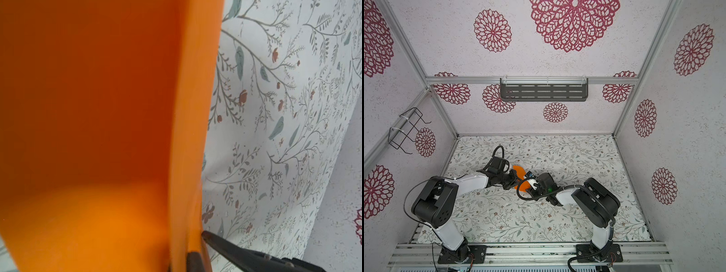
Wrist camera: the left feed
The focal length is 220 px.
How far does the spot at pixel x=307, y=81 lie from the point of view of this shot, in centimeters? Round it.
around 27 centimeters

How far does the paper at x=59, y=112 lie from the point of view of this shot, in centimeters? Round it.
around 8 centimeters

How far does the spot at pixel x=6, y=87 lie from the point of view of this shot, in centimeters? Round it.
around 7 centimeters

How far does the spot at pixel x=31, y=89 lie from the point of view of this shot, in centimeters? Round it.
around 8 centimeters

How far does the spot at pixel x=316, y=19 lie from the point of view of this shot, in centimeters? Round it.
around 24 centimeters

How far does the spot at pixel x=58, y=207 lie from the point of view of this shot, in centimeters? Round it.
around 9 centimeters

